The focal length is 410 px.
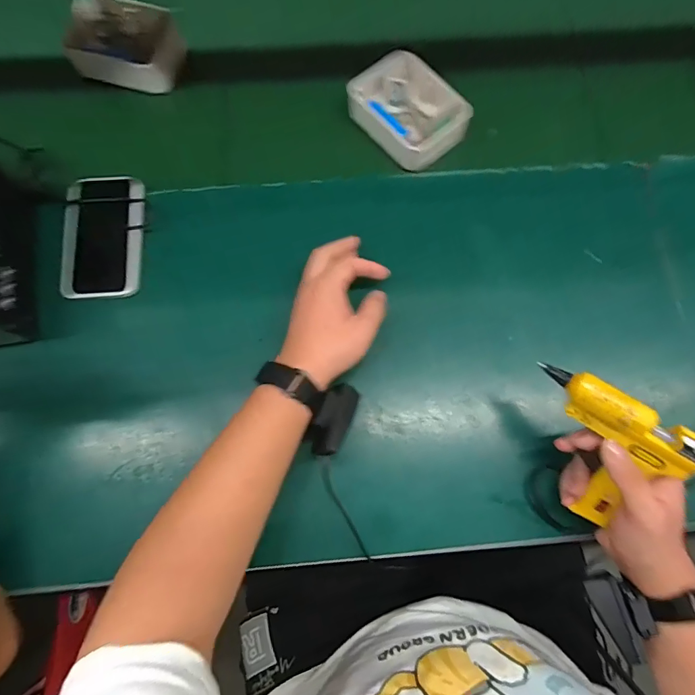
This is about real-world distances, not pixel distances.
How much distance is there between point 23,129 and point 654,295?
894 millimetres

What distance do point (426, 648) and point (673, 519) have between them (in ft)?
0.84

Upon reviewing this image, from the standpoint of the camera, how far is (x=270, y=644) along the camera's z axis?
0.48 metres

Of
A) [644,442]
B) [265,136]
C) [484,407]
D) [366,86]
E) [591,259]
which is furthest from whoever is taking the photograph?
[265,136]

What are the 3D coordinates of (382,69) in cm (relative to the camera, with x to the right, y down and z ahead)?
(4.7, -35.0, 53.9)

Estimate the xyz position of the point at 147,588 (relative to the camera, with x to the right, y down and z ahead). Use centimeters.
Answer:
(-14.5, 17.6, 29.7)

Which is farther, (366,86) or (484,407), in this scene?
(366,86)

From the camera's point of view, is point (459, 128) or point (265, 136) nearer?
point (459, 128)

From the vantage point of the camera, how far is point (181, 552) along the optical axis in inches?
12.22

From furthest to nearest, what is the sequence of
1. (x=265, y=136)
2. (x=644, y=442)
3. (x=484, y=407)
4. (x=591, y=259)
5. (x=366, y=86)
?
1. (x=265, y=136)
2. (x=366, y=86)
3. (x=591, y=259)
4. (x=484, y=407)
5. (x=644, y=442)

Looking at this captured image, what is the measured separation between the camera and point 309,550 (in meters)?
0.39

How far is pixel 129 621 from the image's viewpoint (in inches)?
11.17

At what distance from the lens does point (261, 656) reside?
1.567ft

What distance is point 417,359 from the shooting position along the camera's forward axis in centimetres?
50.2

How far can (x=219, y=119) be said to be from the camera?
583 millimetres

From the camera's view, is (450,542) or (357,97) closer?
(450,542)

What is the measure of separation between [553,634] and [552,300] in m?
0.46

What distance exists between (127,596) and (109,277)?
13.28 inches

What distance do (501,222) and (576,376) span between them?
0.26 m

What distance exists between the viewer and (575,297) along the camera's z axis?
1.605 feet

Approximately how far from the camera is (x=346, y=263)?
42.8cm

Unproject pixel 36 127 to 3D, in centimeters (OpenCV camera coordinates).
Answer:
(-46.3, -32.7, 66.1)

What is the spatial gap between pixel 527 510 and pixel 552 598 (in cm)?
25.4
